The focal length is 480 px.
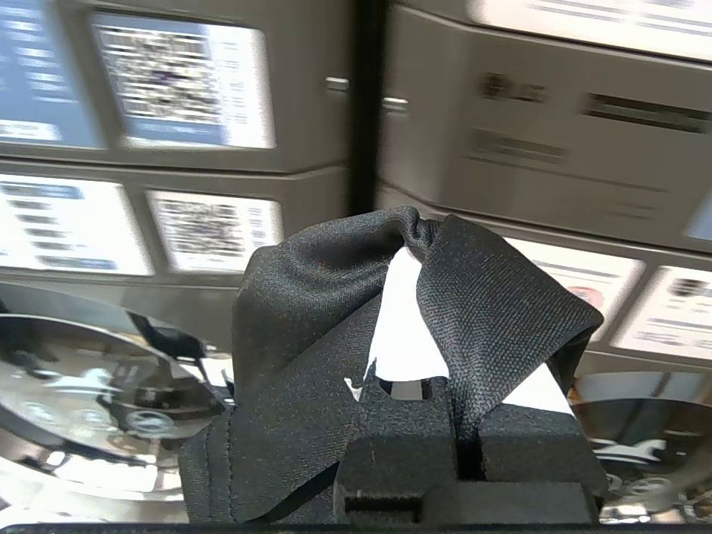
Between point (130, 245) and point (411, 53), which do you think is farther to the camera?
point (130, 245)

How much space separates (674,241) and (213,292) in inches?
15.76

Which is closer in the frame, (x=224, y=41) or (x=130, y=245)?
(x=224, y=41)

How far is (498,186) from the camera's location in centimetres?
33.1

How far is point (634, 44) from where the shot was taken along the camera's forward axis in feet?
0.814

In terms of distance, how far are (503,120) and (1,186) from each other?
38.2 centimetres

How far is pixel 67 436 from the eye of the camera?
0.769 metres

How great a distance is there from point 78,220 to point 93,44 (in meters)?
0.160

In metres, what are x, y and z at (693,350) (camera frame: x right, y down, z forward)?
(0.303, 0.075, 0.406)

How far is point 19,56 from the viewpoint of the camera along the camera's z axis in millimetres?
323

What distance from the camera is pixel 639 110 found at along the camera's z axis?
271mm

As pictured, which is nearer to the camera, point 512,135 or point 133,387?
point 512,135

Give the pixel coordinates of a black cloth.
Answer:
[296,311]

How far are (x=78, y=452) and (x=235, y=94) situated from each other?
71.3cm

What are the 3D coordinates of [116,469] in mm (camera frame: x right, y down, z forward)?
(-387, 329, 821)

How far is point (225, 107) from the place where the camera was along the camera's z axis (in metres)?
0.343

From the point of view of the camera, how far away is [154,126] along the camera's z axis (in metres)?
0.358

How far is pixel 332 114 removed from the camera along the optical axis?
0.357 meters
